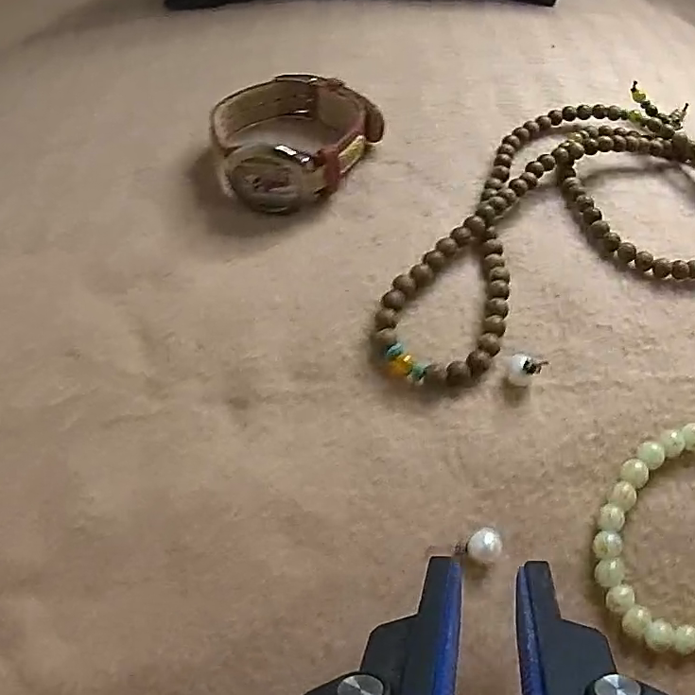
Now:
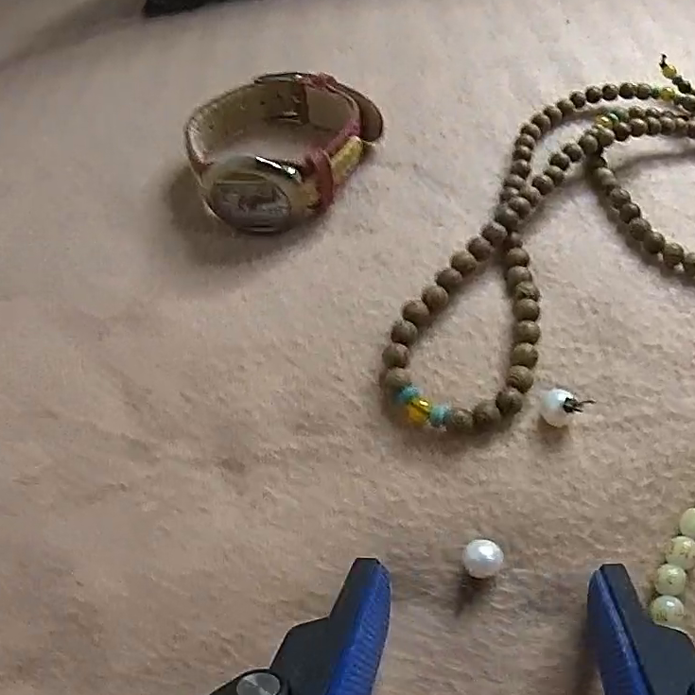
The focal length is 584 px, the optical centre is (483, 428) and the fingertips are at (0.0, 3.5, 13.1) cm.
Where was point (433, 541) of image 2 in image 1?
[408, 470]
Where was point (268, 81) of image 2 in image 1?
[285, 81]
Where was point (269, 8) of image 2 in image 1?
[284, 13]
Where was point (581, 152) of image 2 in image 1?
[553, 162]
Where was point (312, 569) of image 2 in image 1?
[302, 490]
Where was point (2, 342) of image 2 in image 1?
[27, 289]
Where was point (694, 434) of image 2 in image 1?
[636, 400]
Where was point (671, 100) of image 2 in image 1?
[638, 122]
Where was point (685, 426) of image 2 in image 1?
[628, 393]
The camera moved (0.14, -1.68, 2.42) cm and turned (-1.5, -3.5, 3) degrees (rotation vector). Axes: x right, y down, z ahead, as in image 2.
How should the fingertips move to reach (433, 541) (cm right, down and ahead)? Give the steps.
In image 1: (408, 470)
Lens distortion: small
With the camera's turn undone = (408, 470) rotated by (1.5, 3.5, -3) degrees = (446, 457)
Disparity in y = 457 - 541 = -84 px
Pixels from centre = 457 - 428 = 29 px
Depth = (focal length * move down - pixels from centre * move ahead) / disparity = (584 * (-1.68) - 29 * 2.42) / (-84) = (-981.12 - 70.18) / (-84) = -1051.3 / (-84) = 12.5 cm
Right of the camera = (x - centre x) * depth / focal length = (433 - 483) * 12.5 / 584 = -1.1 cm
Down from the camera = (y - centre y) * depth / focal length = (541 - 428) * 12.5 / 584 = 2.4 cm
From the fingertips = (right, down, depth) - fingertips = (-1.1, 2.4, 12.5) - (0.0, 3.5, 13.1) = (-1.1, -1.1, -0.6) cm
Would the fingertips close on that exact spot? maybe
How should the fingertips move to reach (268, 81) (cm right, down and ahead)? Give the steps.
In image 1: (285, 81)
Lens distortion: too large to triangulate
Depth ≈ 16.0 cm
Right of the camera ≈ -7.2 cm
Down from the camera ≈ -11.6 cm
From the fingertips = (right, down, depth) - fingertips = (-7.2, -11.6, 16.0) - (0.0, 3.5, 13.1) = (-7.2, -15.1, 2.9) cm
Would the fingertips close on that exact spot? no
